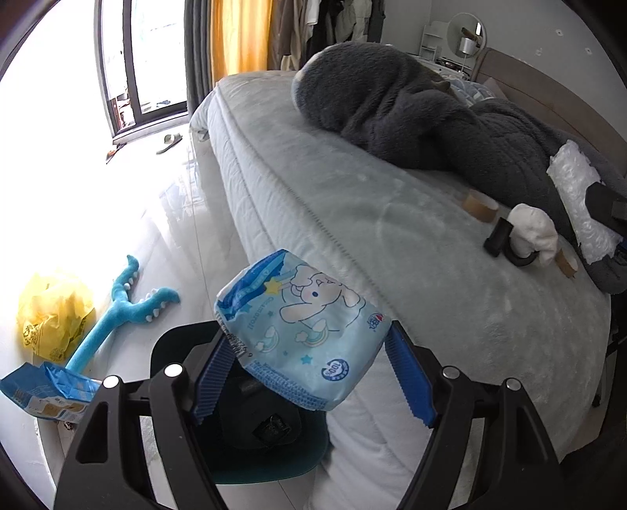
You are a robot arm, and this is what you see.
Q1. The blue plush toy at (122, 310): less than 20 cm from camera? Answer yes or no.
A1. no

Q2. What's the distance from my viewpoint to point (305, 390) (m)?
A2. Roughly 0.080 m from the viewpoint.

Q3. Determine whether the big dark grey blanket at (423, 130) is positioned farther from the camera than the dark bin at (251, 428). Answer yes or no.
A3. no

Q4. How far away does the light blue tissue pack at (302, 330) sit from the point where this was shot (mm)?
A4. Roughly 100 mm from the viewpoint.

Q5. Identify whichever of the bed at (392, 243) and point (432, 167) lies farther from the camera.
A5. I'd go with point (432, 167).

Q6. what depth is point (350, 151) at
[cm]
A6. Somewhere near 30.7 cm.

